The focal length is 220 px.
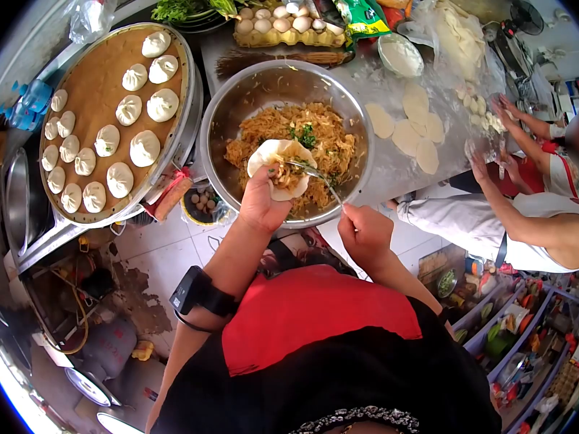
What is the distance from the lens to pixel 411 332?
17.9 centimetres

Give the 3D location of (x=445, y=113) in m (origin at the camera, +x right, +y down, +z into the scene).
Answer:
(0.587, -0.397, 0.624)

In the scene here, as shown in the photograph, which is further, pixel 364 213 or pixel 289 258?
pixel 289 258

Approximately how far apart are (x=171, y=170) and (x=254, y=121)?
219 mm

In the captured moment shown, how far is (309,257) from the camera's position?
0.466 m

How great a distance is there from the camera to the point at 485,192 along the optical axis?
0.561m

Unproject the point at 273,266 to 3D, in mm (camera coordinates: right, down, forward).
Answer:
(-32, 98, 436)

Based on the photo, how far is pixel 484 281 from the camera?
5.506 ft

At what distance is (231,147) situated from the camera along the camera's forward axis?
1.477 ft

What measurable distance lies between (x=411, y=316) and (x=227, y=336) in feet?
0.640

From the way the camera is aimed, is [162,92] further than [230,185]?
No

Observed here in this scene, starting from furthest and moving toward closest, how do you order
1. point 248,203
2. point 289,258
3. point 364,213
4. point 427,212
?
point 427,212 > point 289,258 > point 248,203 > point 364,213

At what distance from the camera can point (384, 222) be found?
303mm

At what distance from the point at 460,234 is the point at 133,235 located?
6.051 ft

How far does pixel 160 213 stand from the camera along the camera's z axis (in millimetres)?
411

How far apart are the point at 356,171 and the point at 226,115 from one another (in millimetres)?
312

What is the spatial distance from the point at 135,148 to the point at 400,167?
0.666 metres

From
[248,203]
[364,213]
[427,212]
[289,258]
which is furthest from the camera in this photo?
[427,212]

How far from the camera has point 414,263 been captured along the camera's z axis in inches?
65.43

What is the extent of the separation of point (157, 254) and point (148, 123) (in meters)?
1.220

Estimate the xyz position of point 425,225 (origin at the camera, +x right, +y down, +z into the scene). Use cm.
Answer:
(69.5, 4.2, 98.8)

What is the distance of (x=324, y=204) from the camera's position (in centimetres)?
48.0
